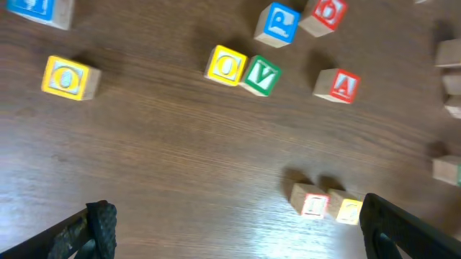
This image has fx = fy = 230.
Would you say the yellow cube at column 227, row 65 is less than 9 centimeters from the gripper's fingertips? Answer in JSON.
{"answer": false}
